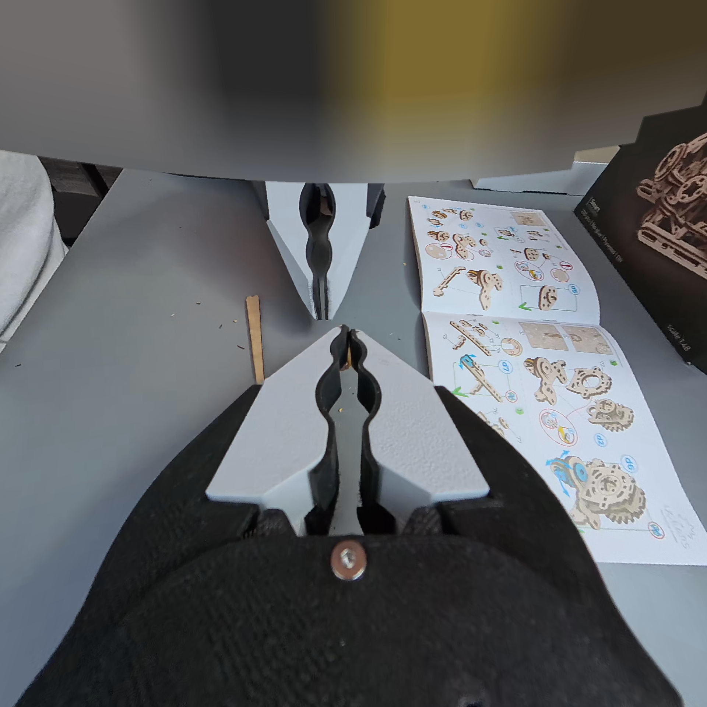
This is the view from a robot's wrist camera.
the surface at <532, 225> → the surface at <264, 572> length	34.7 cm
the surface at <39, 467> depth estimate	14.9 cm
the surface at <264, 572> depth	4.9 cm
